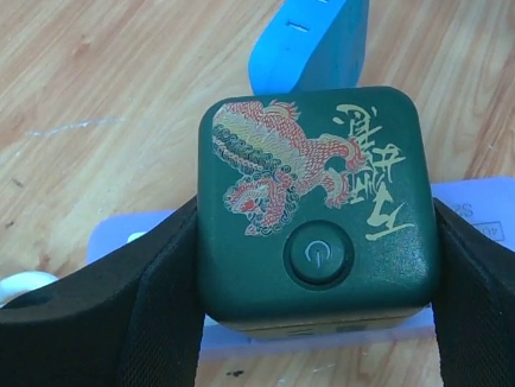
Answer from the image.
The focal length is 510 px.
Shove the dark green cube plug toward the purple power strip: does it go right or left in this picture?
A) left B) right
B
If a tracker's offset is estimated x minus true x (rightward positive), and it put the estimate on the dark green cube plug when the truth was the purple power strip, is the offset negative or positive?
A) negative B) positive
A
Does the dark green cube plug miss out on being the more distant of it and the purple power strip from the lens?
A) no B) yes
B
